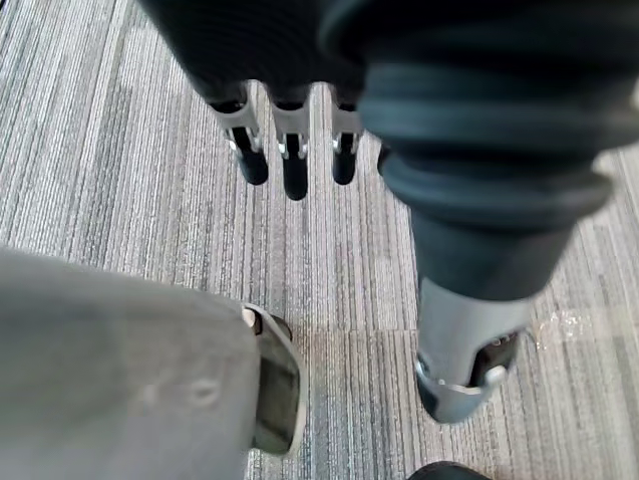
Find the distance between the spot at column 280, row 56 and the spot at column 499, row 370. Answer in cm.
8.9
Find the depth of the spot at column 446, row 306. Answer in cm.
6.1
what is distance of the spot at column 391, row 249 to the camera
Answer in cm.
46.1
